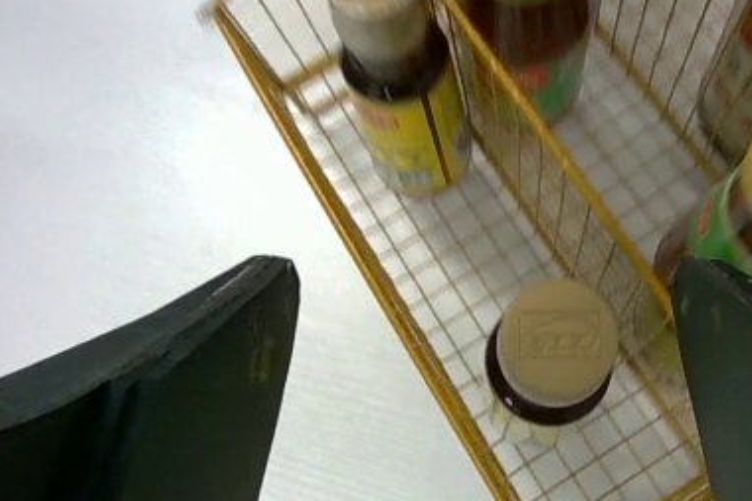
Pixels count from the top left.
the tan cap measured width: 2.7 centimetres
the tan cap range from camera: 17.7 centimetres
